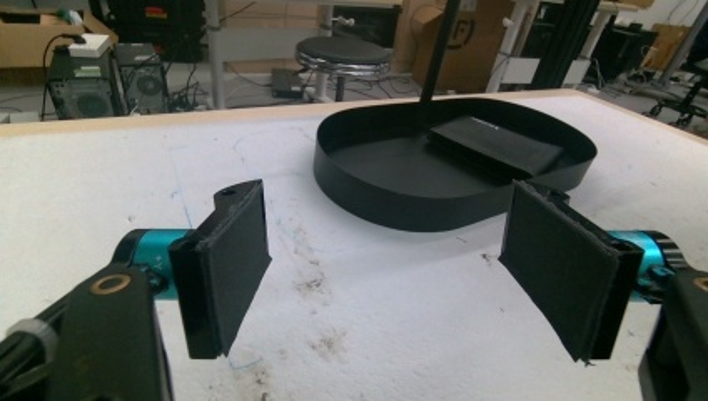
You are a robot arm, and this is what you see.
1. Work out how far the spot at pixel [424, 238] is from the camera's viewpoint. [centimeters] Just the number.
25.6
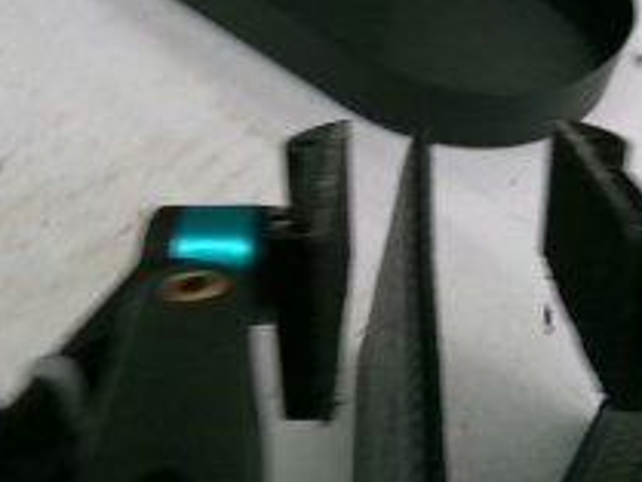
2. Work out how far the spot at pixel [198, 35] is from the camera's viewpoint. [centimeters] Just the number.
29.1
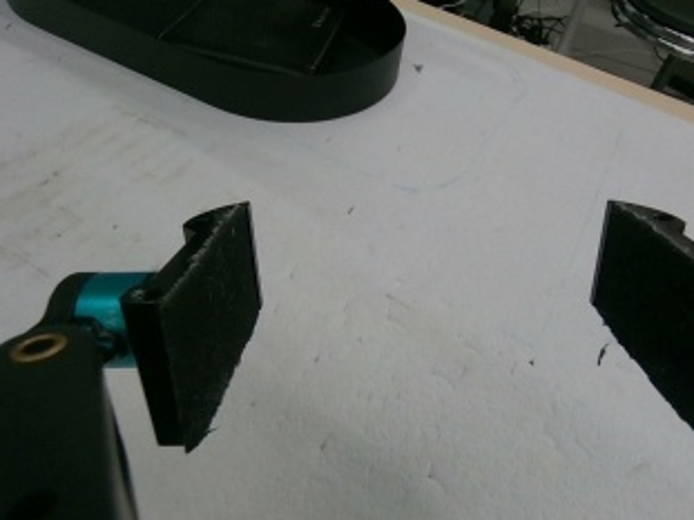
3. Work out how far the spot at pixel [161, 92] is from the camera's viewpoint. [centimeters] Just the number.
29.3
